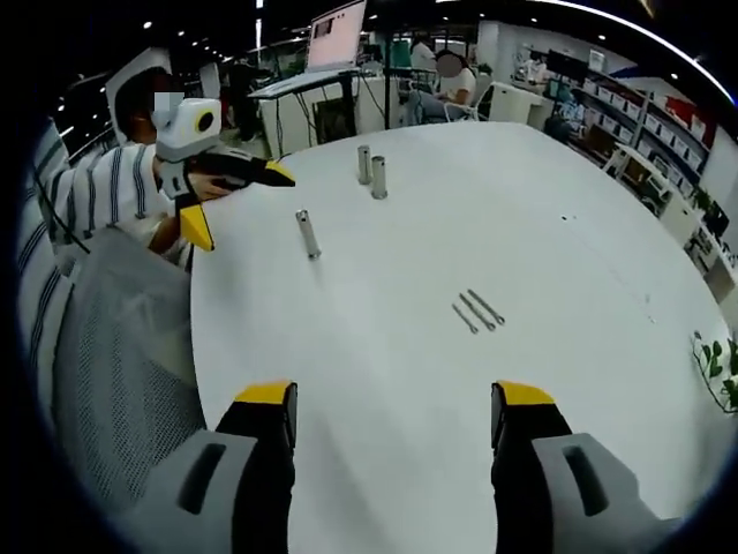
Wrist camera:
Relative to the camera, the spot at pixel (x=460, y=122) sits at a depth of 25.1in.
Going straight from the spot at pixel (x=504, y=405) to the spot at pixel (x=460, y=122) covers 32.1in.
The picture puts the spot at pixel (x=234, y=366) at a depth of 7.9in.
The camera is separated from the spot at pixel (x=552, y=122) by 90.1in.
The spot at pixel (x=552, y=122) and the spot at pixel (x=367, y=162) are 147.6in apart.
Of the spot at pixel (x=566, y=259) and the spot at pixel (x=504, y=405), the shallower in depth is the spot at pixel (x=504, y=405).
The spot at pixel (x=504, y=401) is at a depth of 3.1in.
As the crow flies, the spot at pixel (x=234, y=366) to the spot at pixel (x=504, y=401) is 9.2in.
